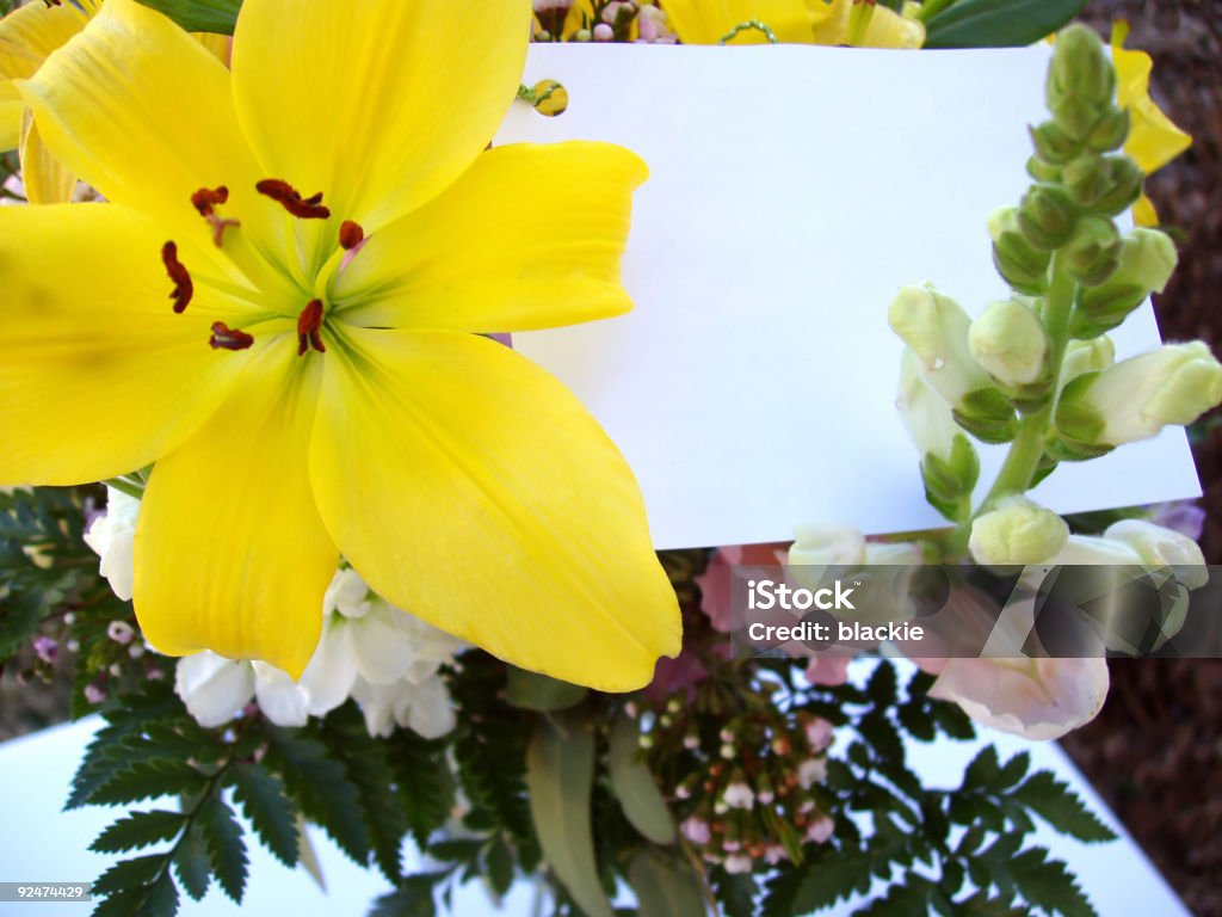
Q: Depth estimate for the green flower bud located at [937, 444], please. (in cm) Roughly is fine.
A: approximately 32 centimetres
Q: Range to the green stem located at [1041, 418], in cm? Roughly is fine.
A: approximately 30 centimetres
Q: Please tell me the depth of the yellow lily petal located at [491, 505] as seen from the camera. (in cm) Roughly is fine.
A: approximately 30 centimetres
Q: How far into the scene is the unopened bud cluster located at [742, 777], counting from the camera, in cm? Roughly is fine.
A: approximately 41 centimetres
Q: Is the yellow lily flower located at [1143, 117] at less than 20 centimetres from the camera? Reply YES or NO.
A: NO
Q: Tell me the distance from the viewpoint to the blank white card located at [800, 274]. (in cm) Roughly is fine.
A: approximately 33 centimetres
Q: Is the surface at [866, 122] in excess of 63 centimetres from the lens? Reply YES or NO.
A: NO
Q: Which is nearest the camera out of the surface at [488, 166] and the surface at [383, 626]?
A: the surface at [488, 166]
